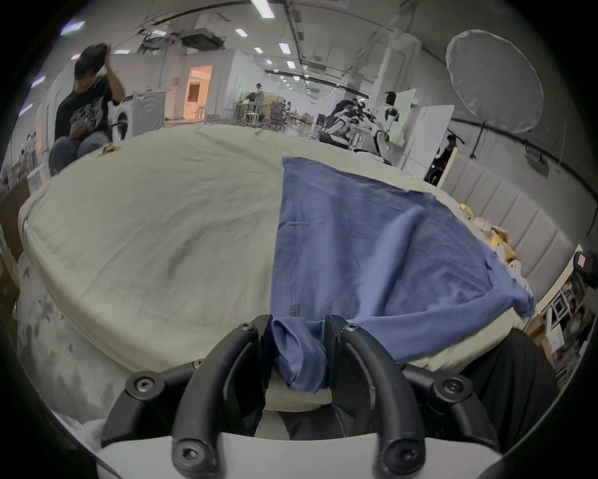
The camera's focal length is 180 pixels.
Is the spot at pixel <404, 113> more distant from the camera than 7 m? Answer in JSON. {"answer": false}
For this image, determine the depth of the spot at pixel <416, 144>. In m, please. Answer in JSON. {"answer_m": 2.52}
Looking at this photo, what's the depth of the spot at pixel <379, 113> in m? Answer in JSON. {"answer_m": 2.22}
